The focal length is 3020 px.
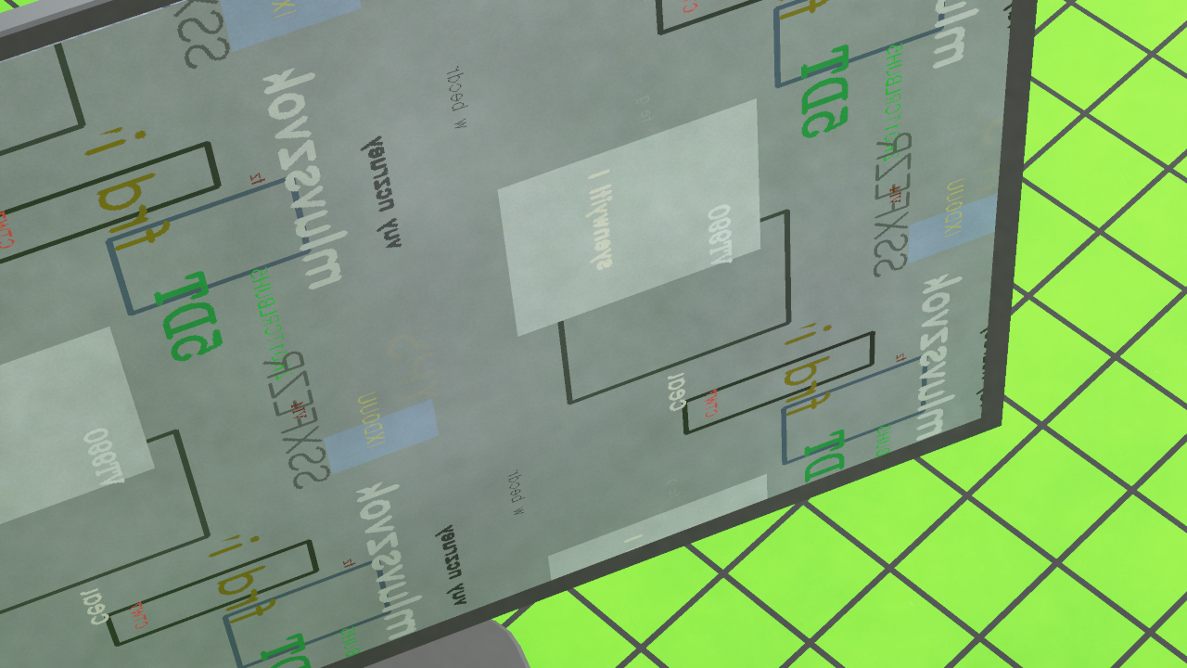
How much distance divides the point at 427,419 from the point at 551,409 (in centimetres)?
4.4

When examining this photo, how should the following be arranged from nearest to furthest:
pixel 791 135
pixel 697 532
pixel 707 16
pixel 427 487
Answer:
pixel 707 16
pixel 791 135
pixel 427 487
pixel 697 532

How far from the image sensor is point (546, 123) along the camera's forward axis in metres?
0.86

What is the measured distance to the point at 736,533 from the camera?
1230mm

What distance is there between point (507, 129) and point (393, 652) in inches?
10.06

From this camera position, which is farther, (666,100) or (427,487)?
(427,487)

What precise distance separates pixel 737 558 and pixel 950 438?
0.565 feet

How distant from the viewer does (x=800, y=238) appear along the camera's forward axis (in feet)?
3.10

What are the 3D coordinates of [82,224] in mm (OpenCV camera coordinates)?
(-138, -30, 812)

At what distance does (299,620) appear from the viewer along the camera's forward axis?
1000mm

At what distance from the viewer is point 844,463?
105.9cm

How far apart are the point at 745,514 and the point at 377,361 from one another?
199 millimetres

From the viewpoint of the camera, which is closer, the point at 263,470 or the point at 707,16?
the point at 707,16

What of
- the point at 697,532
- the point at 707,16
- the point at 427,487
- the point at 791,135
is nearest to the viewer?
the point at 707,16

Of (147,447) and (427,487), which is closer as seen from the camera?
(147,447)

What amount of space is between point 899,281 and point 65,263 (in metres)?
0.29

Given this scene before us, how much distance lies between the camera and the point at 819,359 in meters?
1.00

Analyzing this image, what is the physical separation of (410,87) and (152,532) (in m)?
0.19

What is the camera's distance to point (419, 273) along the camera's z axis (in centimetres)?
88.5

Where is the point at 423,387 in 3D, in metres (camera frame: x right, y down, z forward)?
(-0.052, 0.016, 0.928)

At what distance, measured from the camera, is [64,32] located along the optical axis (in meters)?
0.76

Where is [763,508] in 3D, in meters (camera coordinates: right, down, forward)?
(0.060, 0.061, 1.062)

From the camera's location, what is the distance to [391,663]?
3.912 ft
